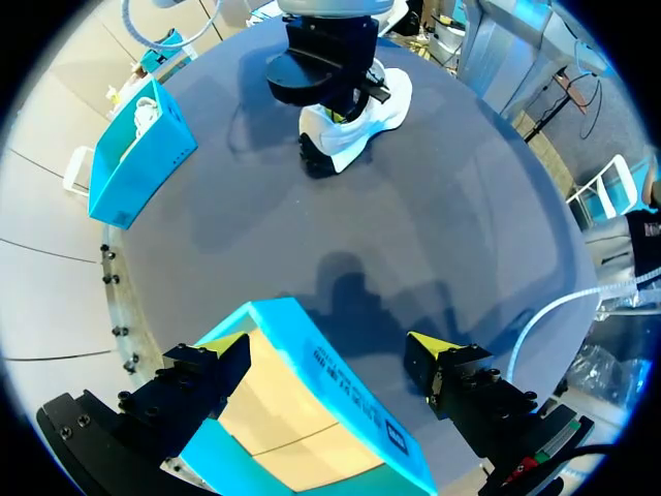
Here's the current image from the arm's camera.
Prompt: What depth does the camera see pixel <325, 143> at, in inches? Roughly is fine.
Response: 11 in.

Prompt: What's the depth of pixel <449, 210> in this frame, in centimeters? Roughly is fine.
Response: 32 cm.

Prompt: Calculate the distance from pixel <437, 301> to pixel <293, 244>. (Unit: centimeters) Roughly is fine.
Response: 24 cm.

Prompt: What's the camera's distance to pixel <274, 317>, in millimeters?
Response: 209 mm.

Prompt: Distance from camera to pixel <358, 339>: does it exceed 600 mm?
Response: No.

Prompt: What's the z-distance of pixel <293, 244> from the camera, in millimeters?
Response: 340 mm.

